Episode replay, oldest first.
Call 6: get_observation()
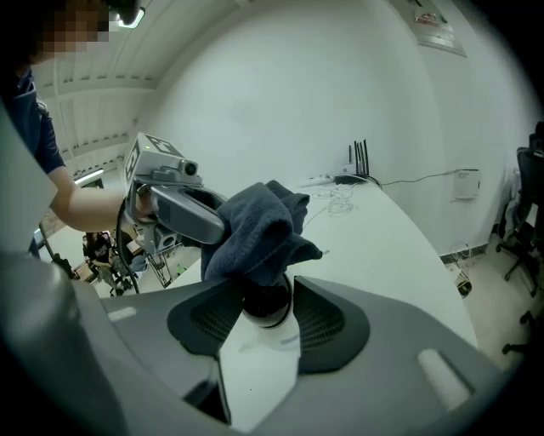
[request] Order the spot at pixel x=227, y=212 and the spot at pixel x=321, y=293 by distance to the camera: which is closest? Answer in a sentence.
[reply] The spot at pixel x=321, y=293 is in front.
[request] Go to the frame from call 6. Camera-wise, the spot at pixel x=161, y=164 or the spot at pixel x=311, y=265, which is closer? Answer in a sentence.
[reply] The spot at pixel x=161, y=164 is the nearer one.
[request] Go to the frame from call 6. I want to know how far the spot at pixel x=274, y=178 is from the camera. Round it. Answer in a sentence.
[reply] Its depth is about 1.05 metres.
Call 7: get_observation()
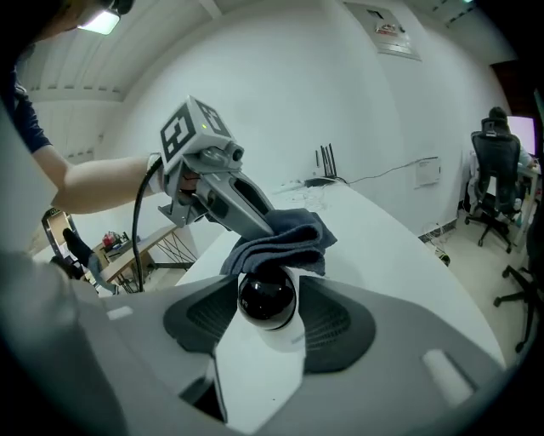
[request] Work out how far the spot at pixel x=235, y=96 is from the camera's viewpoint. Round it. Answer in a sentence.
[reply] The camera is 0.78 metres from the spot at pixel x=235, y=96.
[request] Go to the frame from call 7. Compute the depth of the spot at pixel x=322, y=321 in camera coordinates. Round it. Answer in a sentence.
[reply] It's 0.06 metres away.
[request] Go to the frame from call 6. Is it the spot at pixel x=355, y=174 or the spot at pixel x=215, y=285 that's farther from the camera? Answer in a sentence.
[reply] The spot at pixel x=355, y=174 sits farther back.
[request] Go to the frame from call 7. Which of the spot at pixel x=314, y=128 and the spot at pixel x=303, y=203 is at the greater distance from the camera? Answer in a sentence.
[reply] My answer is the spot at pixel x=314, y=128.
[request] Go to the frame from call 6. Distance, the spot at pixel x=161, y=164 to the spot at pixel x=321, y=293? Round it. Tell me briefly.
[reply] About 0.21 metres.
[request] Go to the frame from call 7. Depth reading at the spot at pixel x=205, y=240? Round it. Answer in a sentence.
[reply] It's 1.39 metres away.
